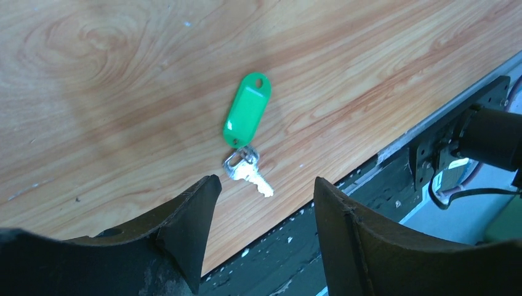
Question: In a straight line, how far is the bright green tag located at 246,111 from the fingertips?
(1) 0.210 metres
(2) 0.098 metres
(3) 0.046 metres
Answer: 3

Question: I want to know the distance between the gripper fingertips and the keys located at 247,171.
(1) 0.054 metres
(2) 0.080 metres
(3) 0.036 metres
Answer: 3

